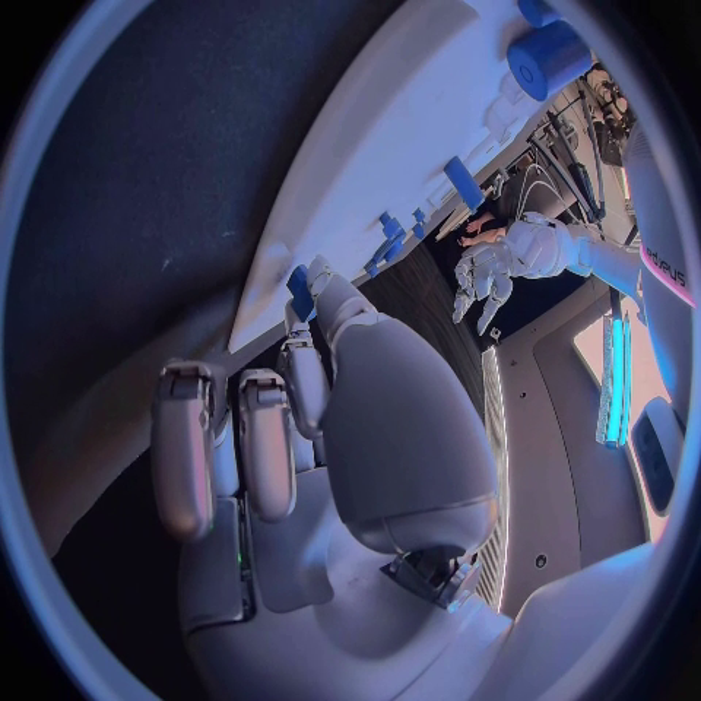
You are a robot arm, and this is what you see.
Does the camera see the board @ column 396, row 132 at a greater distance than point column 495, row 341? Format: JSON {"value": false}
